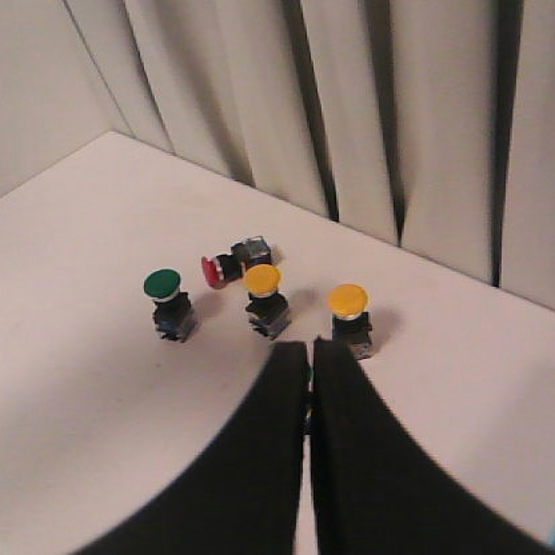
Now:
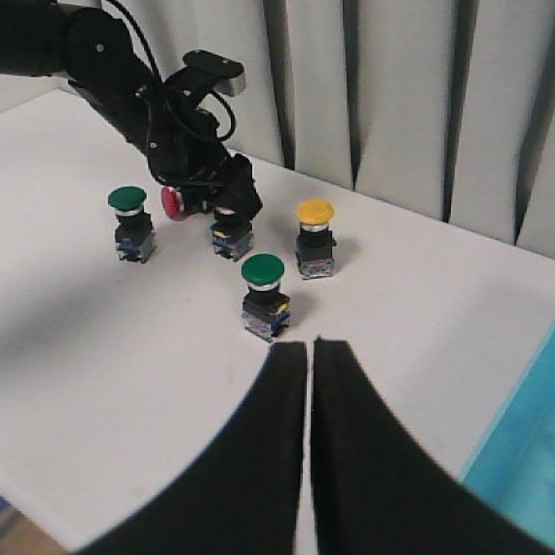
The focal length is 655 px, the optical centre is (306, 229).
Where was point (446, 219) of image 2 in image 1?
[496, 284]
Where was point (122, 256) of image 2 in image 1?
[162, 336]
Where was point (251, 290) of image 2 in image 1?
hidden
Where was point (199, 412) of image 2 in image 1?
hidden
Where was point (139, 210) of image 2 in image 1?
[174, 294]
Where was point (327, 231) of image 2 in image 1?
[362, 317]
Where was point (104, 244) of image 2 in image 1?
[145, 323]
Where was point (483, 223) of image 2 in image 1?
[536, 292]
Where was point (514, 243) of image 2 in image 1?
out of view
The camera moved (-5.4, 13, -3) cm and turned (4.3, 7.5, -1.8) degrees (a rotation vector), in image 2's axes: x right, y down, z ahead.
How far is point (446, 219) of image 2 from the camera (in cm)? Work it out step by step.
Same point in image 1: (496, 284)
Lens distortion: small
Without the rotation = (496, 284) rotated by (-4.3, -7.5, 1.8) degrees = (405, 336)
Disparity in y = 336 - 219 = 117 px
Pixels from centre = 336 - 229 = 107 px
Depth = (focal length × move down - pixels from centre × move ahead) / disparity = (655 × 13 - 107 × (-3)) / 117 = (8515 - (-321)) / 117 = 8836 / 117 = 75.5 cm
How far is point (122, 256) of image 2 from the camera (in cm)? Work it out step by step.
Same point in image 1: (162, 336)
Lens distortion: small
Without the rotation = (162, 336) rotated by (-4.3, -7.5, 1.8) degrees = (62, 386)
Disparity in y = 386 - 256 = 130 px
Pixels from centre = 386 - 229 = 157 px
Depth = (focal length × move down - pixels from centre × move ahead) / disparity = (655 × 13 - 157 × (-3)) / 130 = (8515 - (-471)) / 130 = 8986 / 130 = 69.1 cm
